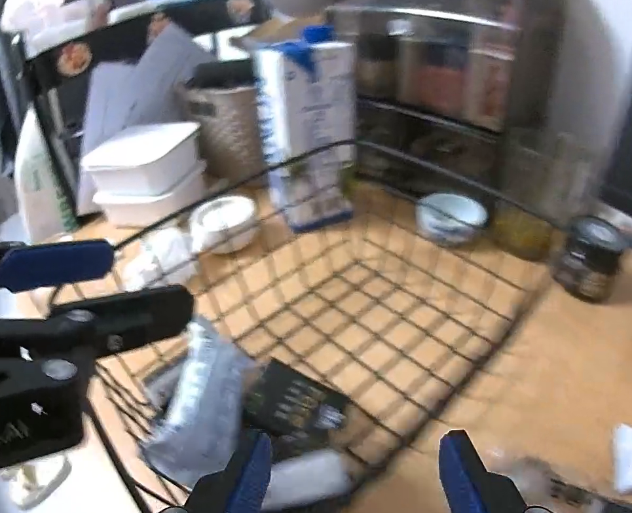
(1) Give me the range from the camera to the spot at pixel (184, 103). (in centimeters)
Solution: 52.9 cm
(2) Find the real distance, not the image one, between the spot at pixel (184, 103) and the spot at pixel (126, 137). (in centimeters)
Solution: 9.7 cm
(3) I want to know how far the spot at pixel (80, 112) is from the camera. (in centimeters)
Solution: 46.2 cm
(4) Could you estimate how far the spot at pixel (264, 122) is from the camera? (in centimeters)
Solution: 40.4 cm
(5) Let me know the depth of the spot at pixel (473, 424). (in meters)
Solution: 0.242 m
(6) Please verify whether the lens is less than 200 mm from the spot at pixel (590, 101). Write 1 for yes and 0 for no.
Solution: 0
